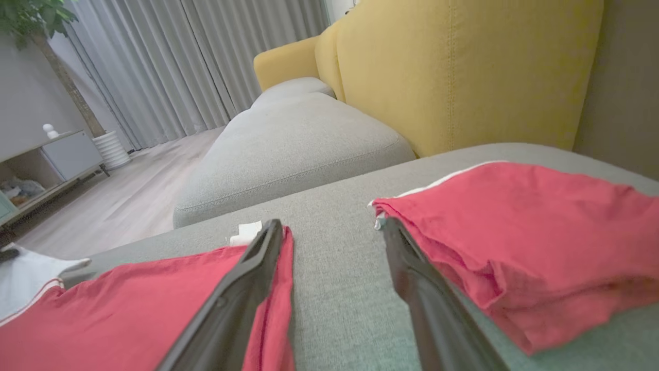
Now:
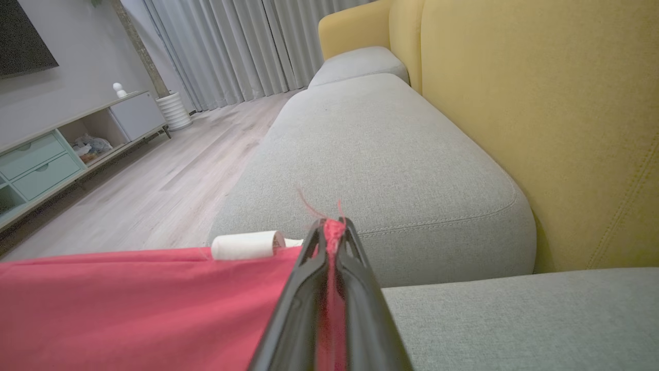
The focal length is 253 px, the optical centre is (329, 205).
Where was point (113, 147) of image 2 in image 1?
[46, 189]
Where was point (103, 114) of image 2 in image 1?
[34, 155]
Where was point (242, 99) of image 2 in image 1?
[183, 134]
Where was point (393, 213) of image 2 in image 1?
[318, 157]
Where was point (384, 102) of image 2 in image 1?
[312, 105]
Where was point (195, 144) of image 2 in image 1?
[138, 177]
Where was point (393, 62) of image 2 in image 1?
[321, 85]
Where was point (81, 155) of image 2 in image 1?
[11, 198]
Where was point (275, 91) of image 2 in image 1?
[217, 125]
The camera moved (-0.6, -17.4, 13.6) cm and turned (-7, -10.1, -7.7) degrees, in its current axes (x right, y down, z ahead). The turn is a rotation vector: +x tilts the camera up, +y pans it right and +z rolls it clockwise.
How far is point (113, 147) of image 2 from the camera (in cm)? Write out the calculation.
In image 1: (46, 189)
Lens distortion: too large to triangulate
Estimated depth ≈ 218.5 cm
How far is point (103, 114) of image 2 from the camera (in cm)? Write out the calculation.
In image 1: (34, 155)
Lens distortion: too large to triangulate
Estimated depth ≈ 203.0 cm
